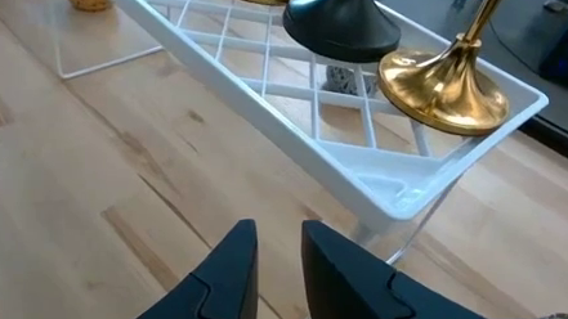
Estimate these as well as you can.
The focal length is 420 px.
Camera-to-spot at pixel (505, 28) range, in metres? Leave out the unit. 2.916
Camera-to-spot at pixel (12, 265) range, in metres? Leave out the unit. 0.257
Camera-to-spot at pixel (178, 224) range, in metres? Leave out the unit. 0.306
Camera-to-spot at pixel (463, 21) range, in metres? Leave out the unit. 2.813
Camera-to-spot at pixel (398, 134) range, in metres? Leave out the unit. 0.434
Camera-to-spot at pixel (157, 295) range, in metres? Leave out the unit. 0.265
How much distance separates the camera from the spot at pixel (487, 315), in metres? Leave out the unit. 0.308
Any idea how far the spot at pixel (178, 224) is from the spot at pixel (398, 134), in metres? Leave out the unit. 0.242
